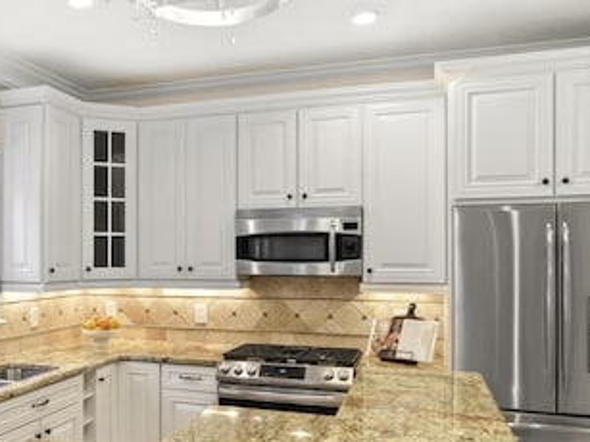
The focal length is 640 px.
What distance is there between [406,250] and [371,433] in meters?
2.20

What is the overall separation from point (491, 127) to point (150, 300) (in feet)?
7.81

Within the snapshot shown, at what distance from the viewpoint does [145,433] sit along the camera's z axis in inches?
146

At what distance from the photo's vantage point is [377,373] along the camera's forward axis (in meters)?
2.50

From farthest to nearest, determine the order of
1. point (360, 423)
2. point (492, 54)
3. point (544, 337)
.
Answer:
1. point (492, 54)
2. point (544, 337)
3. point (360, 423)

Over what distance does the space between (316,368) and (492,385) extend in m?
0.86

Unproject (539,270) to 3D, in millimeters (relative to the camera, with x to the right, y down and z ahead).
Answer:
(1134, 243, 3324)

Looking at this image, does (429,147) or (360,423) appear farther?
(429,147)

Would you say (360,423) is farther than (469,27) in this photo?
No

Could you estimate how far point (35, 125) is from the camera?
11.7 feet

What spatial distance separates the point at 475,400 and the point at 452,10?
203cm

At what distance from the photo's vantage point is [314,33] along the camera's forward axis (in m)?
3.55

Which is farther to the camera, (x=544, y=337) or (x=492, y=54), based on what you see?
(x=492, y=54)

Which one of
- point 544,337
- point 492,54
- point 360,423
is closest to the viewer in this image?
point 360,423

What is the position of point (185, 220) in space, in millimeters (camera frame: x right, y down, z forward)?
(-708, -5, 4060)

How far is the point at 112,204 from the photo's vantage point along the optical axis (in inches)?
159

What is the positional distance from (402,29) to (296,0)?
735 mm

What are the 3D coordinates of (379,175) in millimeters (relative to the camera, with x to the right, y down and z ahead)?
(460, -252, 3845)

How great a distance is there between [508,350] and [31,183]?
2694 mm

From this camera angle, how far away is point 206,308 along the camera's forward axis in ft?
14.0

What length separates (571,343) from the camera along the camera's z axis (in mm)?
3288

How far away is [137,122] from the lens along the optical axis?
13.6 feet

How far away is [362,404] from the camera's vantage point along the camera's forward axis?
1987 millimetres
